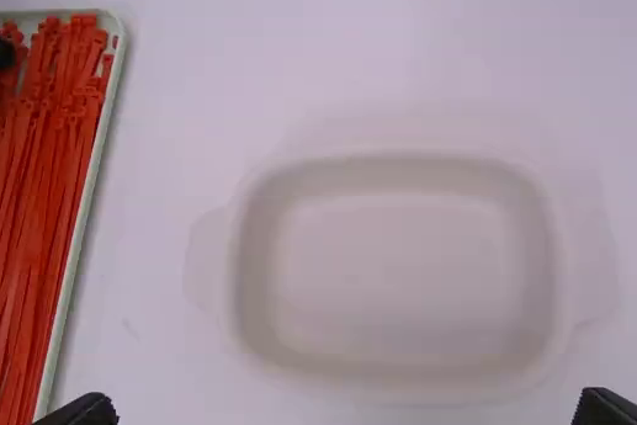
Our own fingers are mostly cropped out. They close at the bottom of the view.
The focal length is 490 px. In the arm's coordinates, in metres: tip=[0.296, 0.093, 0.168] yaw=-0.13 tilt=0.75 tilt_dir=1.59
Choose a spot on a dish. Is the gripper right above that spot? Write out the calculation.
Dish: at (398, 274)
Spot straight below the gripper: (392, 397)
Gap right in the image ≈ 0.005 m
Gap up in the image ≈ 0.074 m
Image right, in the arm's axes = (cos(yaw), sin(yaw)) = (cos(-0.13), sin(-0.13)) = (0.992, -0.130)
Image up, in the arm's axes = (-sin(yaw), cos(yaw)) = (0.130, 0.992)
Move = gap right × image right + gap up × image up = 0.005 × (0.992, -0.130) + 0.074 × (0.130, 0.992) = (0.015, 0.073) m
Target = tip + move = (0.296, 0.093) + (0.015, 0.073) = (0.311, 0.166) m
Distance to move = √(0.015² + 0.073²) = 0.075 m
Lined up (within 0.02 m)? 0.075 ≥ 0.02, so no
